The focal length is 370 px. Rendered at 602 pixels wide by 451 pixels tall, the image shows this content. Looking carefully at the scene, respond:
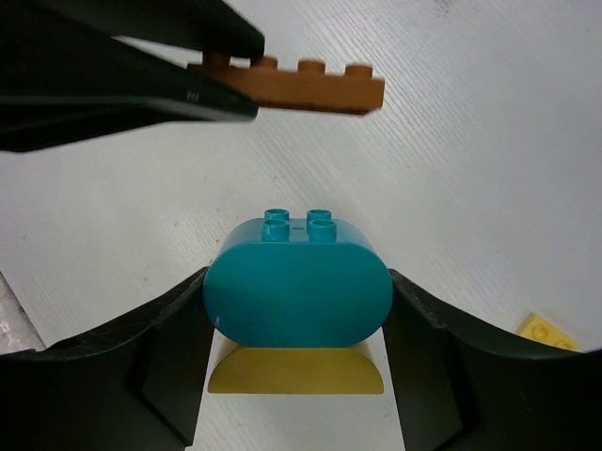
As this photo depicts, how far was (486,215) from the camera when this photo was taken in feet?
0.833

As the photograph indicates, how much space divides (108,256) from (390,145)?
0.251 meters

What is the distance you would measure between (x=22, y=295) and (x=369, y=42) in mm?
373

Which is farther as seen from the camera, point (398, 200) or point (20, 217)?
point (20, 217)

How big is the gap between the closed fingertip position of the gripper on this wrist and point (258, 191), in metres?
0.150

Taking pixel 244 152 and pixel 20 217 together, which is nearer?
pixel 244 152

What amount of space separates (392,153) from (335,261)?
172 mm

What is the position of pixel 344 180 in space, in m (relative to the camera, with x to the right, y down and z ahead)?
(0.035, -0.032, 0.275)

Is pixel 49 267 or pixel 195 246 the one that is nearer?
pixel 195 246

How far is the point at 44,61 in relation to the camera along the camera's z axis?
0.069 meters

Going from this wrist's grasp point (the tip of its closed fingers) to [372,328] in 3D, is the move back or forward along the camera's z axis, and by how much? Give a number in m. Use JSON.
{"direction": "back", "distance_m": 0.024}

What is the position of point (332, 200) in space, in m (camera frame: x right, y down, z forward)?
(0.026, -0.017, 0.277)

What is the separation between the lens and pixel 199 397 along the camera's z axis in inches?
4.74

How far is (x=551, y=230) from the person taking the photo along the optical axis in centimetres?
24.5

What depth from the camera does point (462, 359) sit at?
7.0 cm

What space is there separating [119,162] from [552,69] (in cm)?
33.5

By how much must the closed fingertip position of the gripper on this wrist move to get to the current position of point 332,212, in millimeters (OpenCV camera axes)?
(26, -29, 128)

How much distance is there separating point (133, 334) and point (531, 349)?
0.261ft

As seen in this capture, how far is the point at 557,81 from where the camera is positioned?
0.245 m

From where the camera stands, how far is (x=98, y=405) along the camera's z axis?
0.204ft

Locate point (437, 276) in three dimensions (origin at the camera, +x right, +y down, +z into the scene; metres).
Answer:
(0.099, 0.037, 0.261)

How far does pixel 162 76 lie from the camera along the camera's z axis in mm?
90

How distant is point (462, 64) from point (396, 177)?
0.090m

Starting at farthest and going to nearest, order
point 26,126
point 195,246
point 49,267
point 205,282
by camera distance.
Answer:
1. point 49,267
2. point 195,246
3. point 205,282
4. point 26,126

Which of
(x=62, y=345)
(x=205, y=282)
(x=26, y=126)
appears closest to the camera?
(x=62, y=345)

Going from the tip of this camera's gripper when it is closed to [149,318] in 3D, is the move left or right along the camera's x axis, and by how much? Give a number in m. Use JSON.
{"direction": "left", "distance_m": 0.037}

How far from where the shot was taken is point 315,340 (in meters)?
0.126
